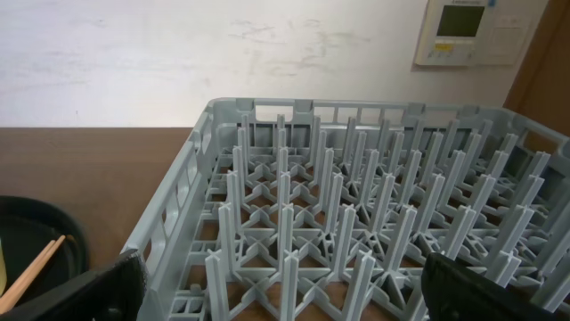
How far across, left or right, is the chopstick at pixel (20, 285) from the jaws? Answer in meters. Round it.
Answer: left by 0.24 m
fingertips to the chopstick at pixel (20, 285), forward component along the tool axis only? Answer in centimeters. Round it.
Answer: 12 cm
